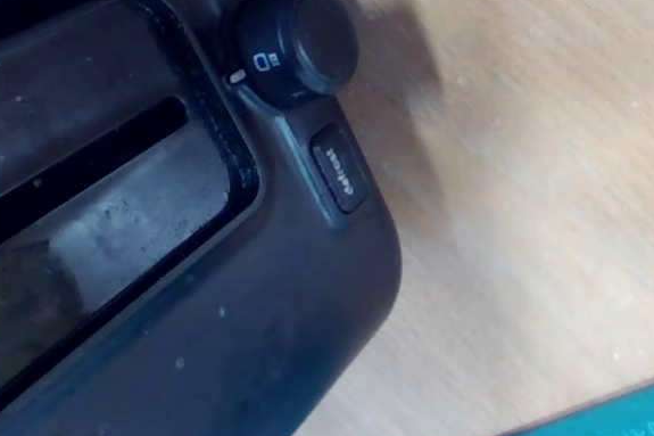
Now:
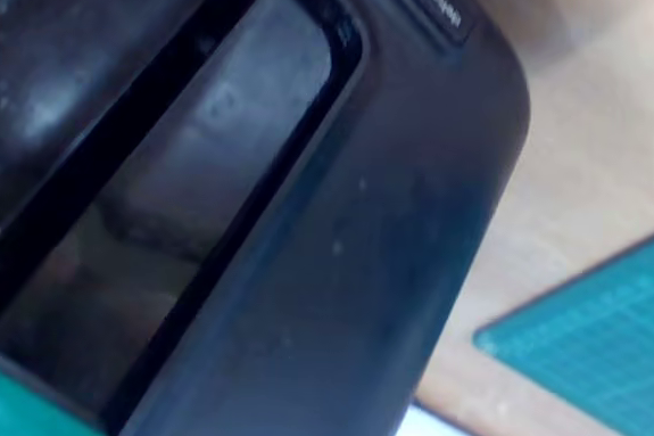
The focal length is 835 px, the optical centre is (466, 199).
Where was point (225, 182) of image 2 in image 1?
[96, 274]
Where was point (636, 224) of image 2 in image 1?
[479, 425]
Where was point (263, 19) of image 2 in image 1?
[177, 147]
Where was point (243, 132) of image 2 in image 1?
[128, 238]
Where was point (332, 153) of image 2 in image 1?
[204, 275]
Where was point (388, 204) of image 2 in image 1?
[242, 335]
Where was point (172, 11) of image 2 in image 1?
[98, 118]
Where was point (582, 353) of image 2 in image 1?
out of view
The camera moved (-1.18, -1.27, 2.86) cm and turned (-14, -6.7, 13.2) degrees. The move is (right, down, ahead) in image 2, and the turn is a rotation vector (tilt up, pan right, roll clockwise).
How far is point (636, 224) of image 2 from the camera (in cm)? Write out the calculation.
Match in image 1: (479, 425)
Lens distortion: small
Corrected for the turn = (479, 425) rotated by (14, 6.7, -13.2) degrees = (602, 199)
Shift in x = 602 - 636 = -34 px
Pixels from centre = 602 - 466 = 136 px
Depth = (focal length × move right - pixels from centre × move ahead) / shift = (835 × (-1.18) - 136 × 2.86) / (-34) = (-985.3 - 388.96) / (-34) = -1374.26 / (-34) = 40.4 cm
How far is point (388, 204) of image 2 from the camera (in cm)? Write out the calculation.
Match in image 1: (242, 335)
Lens distortion: small
Corrected for the turn = (242, 335) rotated by (14, 6.7, -13.2) degrees = (358, 165)
Shift in y = 165 - 204 = -39 px
Pixels from centre = 165 - 199 = -34 px
Depth = (focal length × move down - pixels from centre × move ahead) / shift = (835 × (-1.27) - (-34) × 2.86) / (-39) = (-1060.45 - (-97.24)) / (-39) = -963.21 / (-39) = 24.7 cm
